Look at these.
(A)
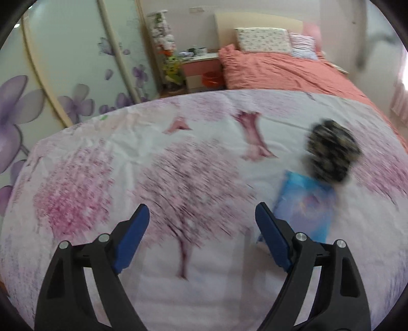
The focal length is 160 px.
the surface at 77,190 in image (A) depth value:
16 cm
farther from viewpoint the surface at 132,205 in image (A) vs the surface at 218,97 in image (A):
the surface at 218,97 in image (A)
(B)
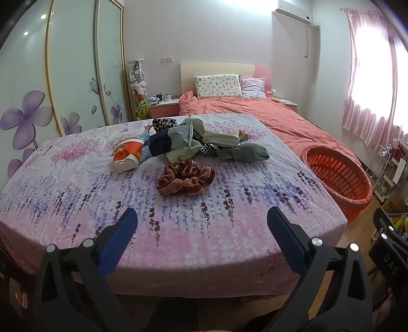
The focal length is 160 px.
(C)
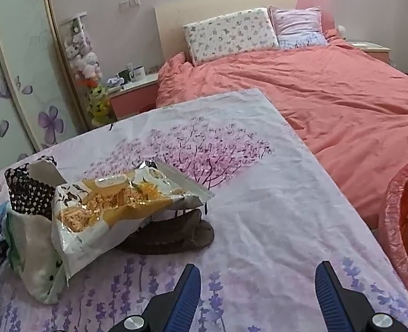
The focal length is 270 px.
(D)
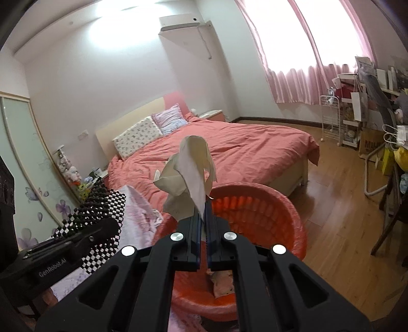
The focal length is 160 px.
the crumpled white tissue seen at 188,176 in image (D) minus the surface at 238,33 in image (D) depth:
-169 cm
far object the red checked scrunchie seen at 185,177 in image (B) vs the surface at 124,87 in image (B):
the surface at 124,87 in image (B)
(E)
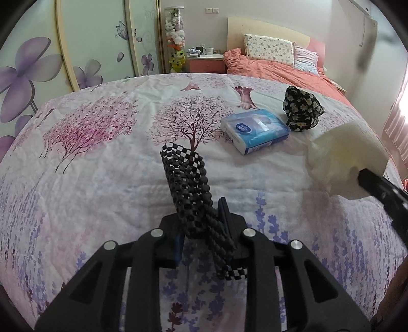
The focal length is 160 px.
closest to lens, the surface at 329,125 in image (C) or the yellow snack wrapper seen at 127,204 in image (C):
the yellow snack wrapper seen at 127,204 in image (C)
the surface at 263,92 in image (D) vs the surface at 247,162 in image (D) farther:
the surface at 263,92 in image (D)
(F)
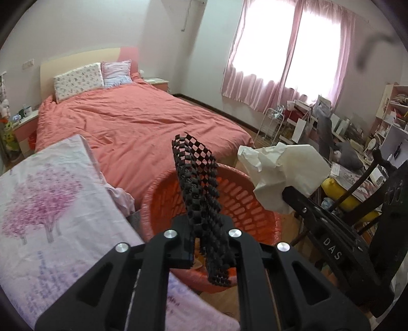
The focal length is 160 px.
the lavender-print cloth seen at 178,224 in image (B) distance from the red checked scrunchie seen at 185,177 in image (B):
9 cm
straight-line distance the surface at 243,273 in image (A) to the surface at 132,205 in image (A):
11 cm
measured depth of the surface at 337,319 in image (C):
7 cm
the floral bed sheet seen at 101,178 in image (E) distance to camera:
14 cm
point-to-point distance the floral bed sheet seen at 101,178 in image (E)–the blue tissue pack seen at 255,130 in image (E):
17 cm
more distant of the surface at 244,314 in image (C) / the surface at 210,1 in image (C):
the surface at 210,1 in image (C)
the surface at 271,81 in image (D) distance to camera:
193 cm
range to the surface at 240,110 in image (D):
289 cm
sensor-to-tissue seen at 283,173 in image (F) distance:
14 cm
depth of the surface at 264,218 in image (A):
9 cm
